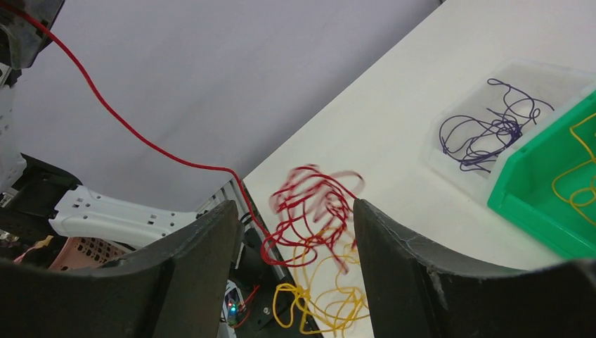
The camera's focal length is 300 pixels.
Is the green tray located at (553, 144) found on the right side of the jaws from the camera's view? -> Yes
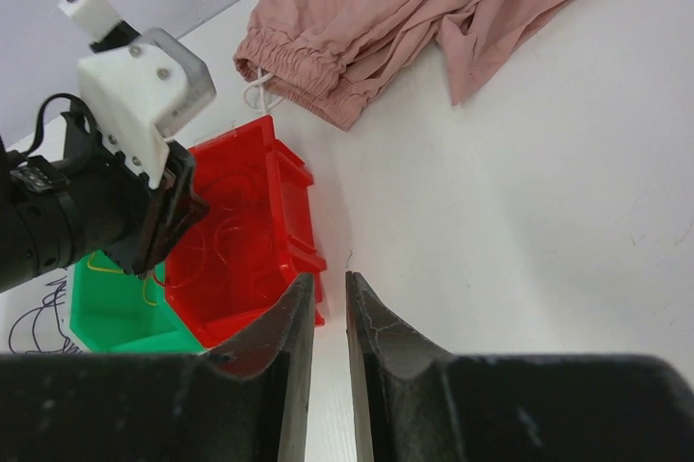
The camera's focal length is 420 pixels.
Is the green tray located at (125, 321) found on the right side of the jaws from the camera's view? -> No
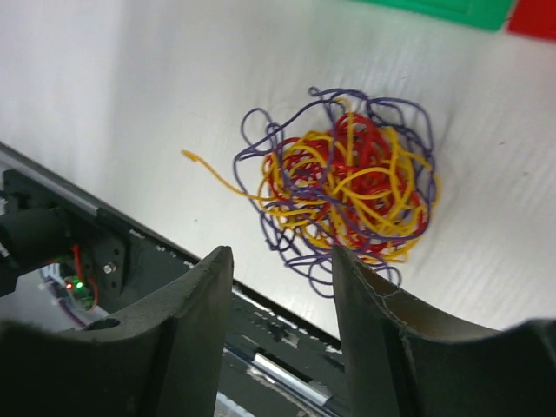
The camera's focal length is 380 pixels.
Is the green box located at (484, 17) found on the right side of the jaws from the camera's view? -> Yes
